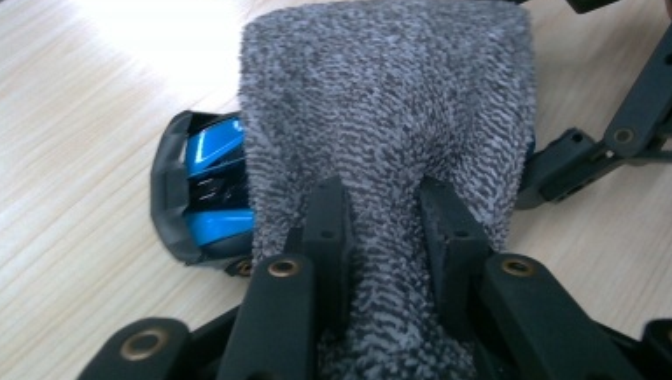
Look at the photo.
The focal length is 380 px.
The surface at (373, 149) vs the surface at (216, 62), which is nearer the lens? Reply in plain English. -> Comparing the surface at (373, 149) and the surface at (216, 62), the smaller distance from the camera belongs to the surface at (373, 149).
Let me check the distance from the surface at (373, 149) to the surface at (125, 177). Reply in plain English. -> Going straight from the surface at (373, 149) to the surface at (125, 177) covers 15.2cm.
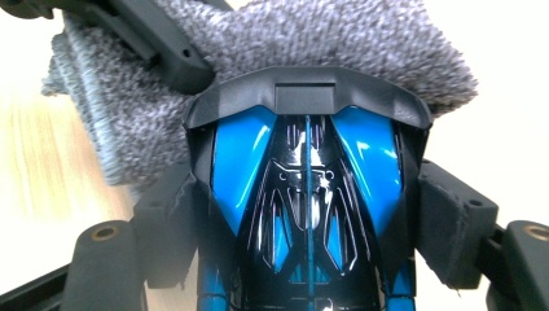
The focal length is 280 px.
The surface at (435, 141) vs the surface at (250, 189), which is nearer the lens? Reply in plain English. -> Comparing the surface at (435, 141) and the surface at (250, 189), the smaller distance from the camera belongs to the surface at (250, 189).
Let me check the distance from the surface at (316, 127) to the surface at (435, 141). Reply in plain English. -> Going straight from the surface at (316, 127) to the surface at (435, 141) covers 15.2cm.
